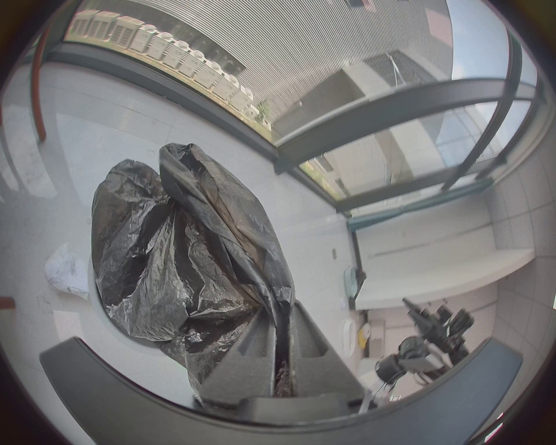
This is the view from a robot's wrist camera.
Prompt: Which of pixel (334,268) and pixel (362,230) is at the front, depth-wise?
Response: Pixel (334,268).

Prompt: Where along the depth axis is pixel (316,254), counting from the camera? Use m.
Response: Approximately 1.19 metres.

Prompt: Find out if pixel (402,246) is farther than 5 metres from the camera
Return a boolean.
Response: False

Prompt: Estimate depth: pixel (371,318). Use m.
Response: Approximately 2.28 metres.

Prompt: How much distance lies between pixel (316,254) and pixel (334,268), point to point? Use m.
Response: Approximately 0.46 metres.

Prompt: Is pixel (347,258) less than 0.9 metres from the camera? Return a boolean.
Response: False

Prompt: Where along the depth axis is pixel (212,102), counting from the camera? Use m.
Response: Approximately 0.55 metres.

